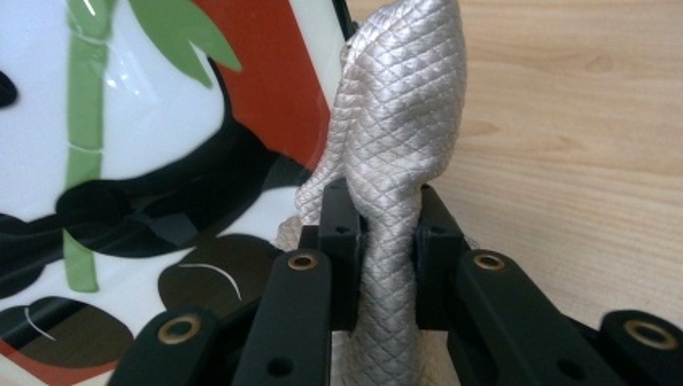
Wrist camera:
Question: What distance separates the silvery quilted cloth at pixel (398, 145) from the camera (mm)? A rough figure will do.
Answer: 80

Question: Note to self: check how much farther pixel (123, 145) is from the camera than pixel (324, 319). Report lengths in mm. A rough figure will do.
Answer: 37

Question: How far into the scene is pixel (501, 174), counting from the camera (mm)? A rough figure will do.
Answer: 164

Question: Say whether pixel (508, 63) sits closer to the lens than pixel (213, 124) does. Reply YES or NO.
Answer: NO

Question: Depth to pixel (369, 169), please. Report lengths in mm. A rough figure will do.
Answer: 83

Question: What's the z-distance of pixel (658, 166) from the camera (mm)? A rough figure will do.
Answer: 148

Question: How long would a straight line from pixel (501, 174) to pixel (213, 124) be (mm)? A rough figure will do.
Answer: 130

